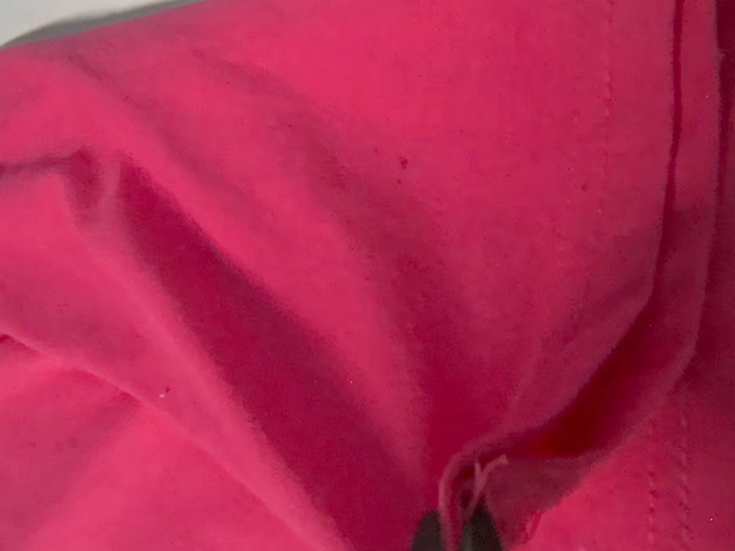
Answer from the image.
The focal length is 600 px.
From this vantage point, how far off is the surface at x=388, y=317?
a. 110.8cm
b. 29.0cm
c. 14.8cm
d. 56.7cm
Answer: c
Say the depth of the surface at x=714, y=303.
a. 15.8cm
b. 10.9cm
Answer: b
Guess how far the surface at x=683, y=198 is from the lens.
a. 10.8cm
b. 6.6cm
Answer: a
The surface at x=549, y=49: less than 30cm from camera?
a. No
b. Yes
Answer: b
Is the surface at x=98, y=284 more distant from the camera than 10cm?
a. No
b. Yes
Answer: b
